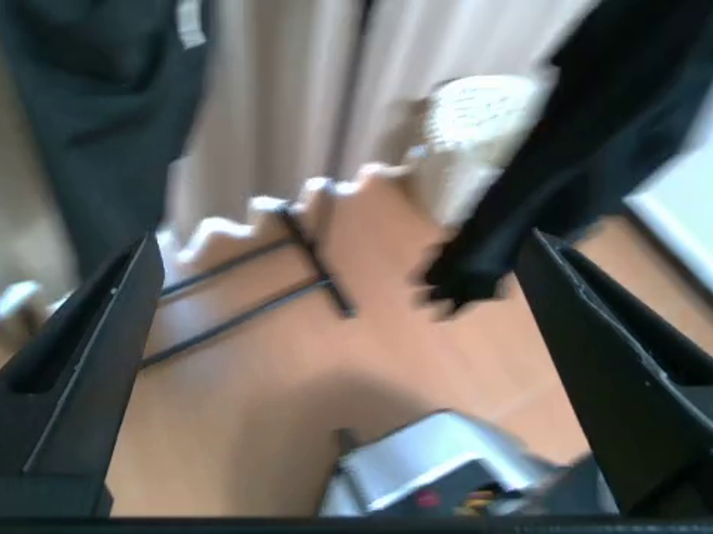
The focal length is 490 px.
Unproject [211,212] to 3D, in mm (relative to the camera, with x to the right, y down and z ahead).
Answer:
(-409, -154, 1339)

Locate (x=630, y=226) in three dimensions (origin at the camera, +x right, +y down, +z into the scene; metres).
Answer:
(0.875, -0.132, 1.657)

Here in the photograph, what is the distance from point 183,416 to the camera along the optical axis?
3.692ft

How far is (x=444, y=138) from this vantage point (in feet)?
4.172

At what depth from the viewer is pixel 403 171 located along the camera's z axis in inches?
63.45

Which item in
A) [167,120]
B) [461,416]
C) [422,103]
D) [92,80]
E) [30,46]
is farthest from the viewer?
[422,103]

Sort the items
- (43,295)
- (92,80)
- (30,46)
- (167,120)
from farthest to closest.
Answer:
1. (43,295)
2. (167,120)
3. (92,80)
4. (30,46)

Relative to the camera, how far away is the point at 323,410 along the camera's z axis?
3.927 feet

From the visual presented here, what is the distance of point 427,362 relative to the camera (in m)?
1.313

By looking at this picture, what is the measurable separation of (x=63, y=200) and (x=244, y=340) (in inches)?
32.53

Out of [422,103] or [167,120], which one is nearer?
[167,120]

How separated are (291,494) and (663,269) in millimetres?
1312

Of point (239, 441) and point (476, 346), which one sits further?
point (476, 346)

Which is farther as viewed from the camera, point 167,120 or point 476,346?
point 476,346

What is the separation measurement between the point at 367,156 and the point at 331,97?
281 millimetres

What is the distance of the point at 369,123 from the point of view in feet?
4.275

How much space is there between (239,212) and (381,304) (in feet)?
1.531

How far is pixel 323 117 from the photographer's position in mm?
1309

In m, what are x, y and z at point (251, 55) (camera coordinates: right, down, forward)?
(-0.212, -0.427, 0.963)

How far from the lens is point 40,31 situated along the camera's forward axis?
0.368 metres

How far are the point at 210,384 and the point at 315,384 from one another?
261 millimetres

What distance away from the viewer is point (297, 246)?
1412 millimetres

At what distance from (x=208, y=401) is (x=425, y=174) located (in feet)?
2.831
